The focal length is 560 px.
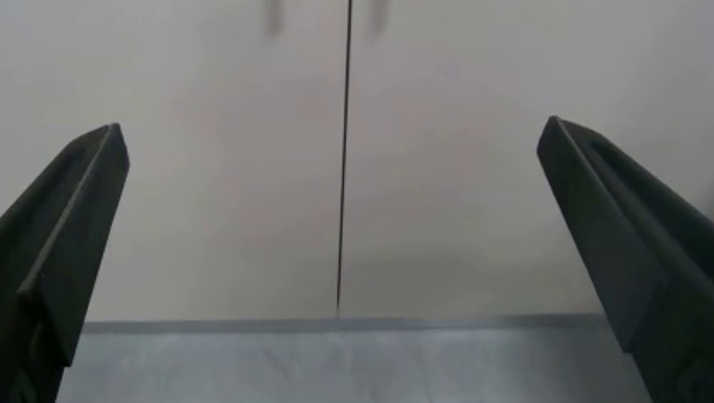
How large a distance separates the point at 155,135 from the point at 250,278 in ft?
0.834

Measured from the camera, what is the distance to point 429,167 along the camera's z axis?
61.1 centimetres

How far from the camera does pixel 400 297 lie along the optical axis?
0.780 metres

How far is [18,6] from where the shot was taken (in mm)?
435

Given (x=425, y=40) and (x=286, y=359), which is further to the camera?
(x=286, y=359)

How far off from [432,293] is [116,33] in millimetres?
521

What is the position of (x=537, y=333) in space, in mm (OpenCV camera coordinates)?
(246, 180, 817)

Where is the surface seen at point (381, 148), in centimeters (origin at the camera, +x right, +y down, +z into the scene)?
(2.4, -5.5, 58.7)

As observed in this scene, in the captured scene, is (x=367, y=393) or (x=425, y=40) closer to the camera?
(x=425, y=40)

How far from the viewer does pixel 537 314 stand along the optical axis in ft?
2.731

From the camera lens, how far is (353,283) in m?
0.756

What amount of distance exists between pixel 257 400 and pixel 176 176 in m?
0.329

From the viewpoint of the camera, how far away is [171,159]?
1.861ft

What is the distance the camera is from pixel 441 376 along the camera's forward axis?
77.5 cm

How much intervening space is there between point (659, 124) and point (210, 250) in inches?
20.13

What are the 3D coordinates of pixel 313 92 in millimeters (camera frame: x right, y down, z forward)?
(-41, -104, 525)

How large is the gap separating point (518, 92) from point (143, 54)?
353mm

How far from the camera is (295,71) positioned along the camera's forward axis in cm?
50.8

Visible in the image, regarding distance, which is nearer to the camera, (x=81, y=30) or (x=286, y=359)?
(x=81, y=30)

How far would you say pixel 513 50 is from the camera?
20.37 inches

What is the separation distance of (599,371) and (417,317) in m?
0.245
